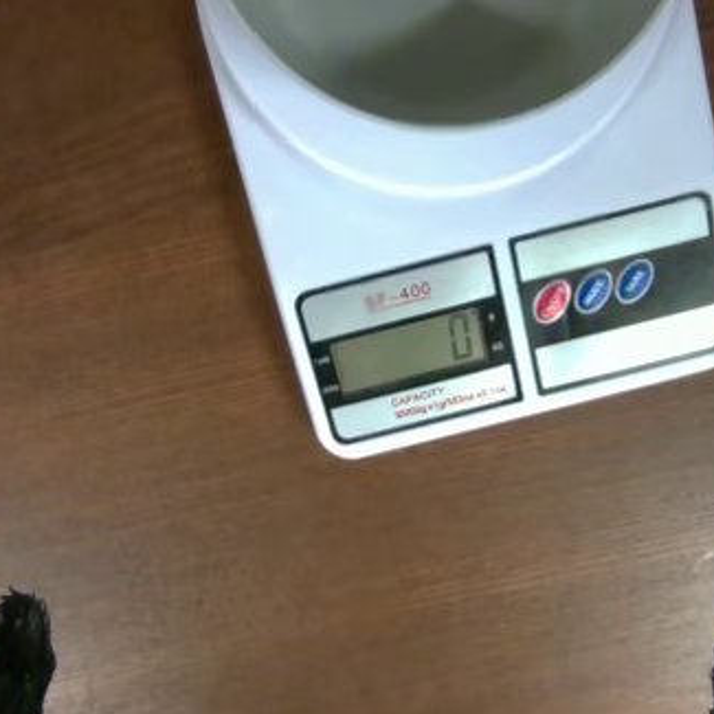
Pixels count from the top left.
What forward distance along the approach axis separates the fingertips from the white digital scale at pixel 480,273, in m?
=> The white digital scale at pixel 480,273 is 0.162m ahead.
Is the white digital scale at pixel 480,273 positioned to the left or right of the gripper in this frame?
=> Hmm, right.
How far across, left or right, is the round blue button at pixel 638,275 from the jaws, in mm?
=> Approximately 82mm right.
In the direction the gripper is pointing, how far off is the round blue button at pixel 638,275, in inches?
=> I'd say 6.5in.
